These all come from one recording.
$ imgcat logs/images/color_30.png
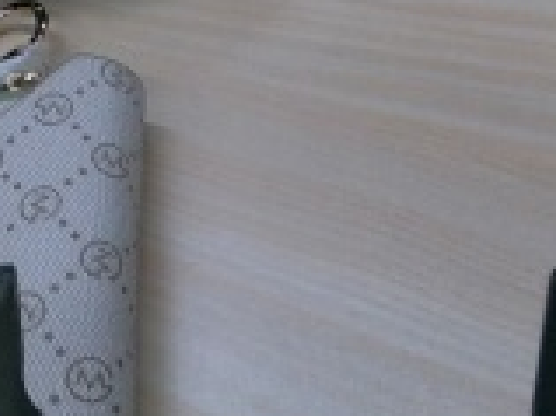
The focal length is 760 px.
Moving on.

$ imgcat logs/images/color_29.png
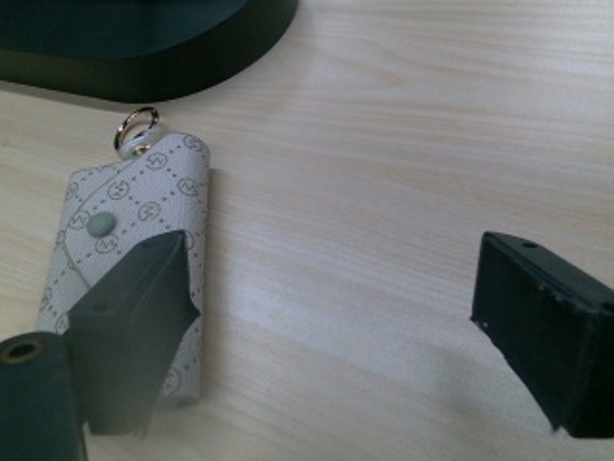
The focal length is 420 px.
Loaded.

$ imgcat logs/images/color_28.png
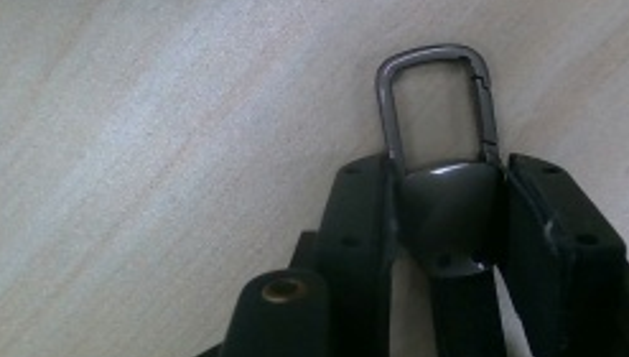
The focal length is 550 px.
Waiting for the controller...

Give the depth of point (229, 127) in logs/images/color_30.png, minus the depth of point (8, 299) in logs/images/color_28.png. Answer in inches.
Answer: 2.8in
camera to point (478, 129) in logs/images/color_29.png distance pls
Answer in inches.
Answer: 7.0in
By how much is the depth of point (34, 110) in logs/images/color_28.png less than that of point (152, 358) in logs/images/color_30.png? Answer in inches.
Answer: 1.9in
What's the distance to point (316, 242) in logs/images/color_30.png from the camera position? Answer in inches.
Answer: 6.6in
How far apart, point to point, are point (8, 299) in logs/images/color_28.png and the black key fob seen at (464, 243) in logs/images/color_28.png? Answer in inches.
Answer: 3.5in
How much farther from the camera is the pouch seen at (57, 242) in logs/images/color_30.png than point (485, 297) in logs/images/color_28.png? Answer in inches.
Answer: 2.4in
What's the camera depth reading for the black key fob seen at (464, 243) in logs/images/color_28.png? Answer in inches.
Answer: 3.4in
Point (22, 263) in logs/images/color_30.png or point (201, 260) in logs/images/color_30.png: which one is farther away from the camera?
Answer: point (201, 260) in logs/images/color_30.png
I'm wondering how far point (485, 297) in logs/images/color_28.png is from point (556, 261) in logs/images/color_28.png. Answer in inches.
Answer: 0.7in
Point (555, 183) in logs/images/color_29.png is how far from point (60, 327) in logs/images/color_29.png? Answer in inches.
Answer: 7.1in
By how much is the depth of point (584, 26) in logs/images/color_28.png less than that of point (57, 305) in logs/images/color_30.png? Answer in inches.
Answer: 1.4in
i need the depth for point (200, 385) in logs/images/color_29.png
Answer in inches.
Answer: 5.7in
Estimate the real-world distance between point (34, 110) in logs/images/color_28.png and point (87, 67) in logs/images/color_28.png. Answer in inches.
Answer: 0.5in
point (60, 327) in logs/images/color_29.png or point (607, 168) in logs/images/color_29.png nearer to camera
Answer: point (60, 327) in logs/images/color_29.png
